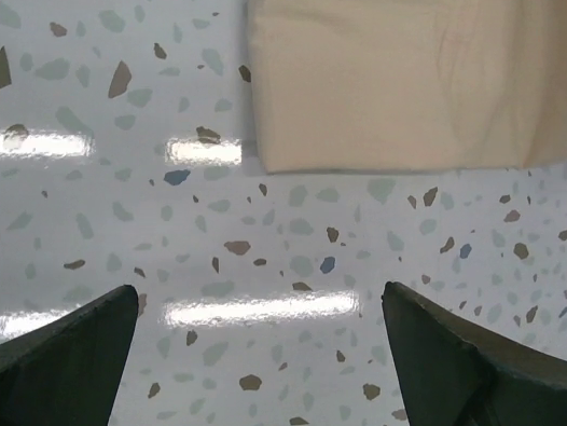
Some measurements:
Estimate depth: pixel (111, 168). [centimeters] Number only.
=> 30.3
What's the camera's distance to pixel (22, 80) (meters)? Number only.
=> 0.282
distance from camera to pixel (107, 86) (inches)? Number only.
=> 11.8
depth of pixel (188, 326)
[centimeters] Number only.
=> 32.6
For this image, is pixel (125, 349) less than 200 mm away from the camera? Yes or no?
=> Yes.
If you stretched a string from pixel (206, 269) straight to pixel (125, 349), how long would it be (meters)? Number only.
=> 0.193
